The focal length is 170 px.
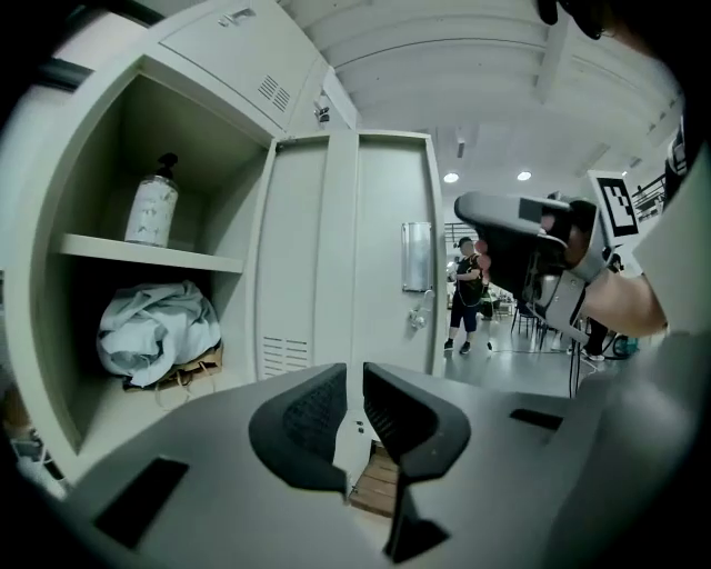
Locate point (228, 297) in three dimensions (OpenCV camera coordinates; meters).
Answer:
(-0.237, 0.028, 0.268)

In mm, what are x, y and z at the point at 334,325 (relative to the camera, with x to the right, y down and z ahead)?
(-26, 54, 205)

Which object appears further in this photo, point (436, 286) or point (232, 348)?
point (232, 348)

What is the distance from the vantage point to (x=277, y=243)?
0.742 ft

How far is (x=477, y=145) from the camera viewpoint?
3.09m

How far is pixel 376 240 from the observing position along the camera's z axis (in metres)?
0.21

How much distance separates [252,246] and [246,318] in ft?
0.33

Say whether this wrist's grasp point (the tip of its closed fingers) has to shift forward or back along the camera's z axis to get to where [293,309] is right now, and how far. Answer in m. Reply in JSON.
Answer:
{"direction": "forward", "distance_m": 0.109}

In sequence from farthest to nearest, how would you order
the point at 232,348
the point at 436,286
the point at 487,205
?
the point at 232,348, the point at 436,286, the point at 487,205

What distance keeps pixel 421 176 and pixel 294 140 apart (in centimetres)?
21.4

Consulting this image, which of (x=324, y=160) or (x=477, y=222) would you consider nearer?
(x=477, y=222)

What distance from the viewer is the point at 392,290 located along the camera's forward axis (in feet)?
0.68

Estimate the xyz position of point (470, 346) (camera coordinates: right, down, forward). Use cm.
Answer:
(171.9, 96.5, 215.1)

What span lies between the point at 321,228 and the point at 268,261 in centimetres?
9.3

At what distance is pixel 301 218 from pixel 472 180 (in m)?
6.13

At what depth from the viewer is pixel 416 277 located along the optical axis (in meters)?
0.20

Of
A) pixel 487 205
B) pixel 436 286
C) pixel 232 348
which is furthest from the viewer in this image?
pixel 232 348

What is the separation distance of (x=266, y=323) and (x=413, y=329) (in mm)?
204

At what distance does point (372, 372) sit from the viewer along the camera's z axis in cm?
9.5

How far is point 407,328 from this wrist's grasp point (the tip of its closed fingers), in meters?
0.11

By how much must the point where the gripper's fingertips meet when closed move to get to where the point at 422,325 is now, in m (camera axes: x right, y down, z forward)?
(0.076, 0.001, 0.090)

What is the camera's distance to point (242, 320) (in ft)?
0.82

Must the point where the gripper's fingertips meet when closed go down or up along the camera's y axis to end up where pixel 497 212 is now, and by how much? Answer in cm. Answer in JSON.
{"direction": "up", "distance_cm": 11.3}

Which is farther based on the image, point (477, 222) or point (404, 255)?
point (404, 255)

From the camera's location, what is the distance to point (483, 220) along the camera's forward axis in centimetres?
12.3

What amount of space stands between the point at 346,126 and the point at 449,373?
2.34 meters

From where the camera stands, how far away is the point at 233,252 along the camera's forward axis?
0.28 m
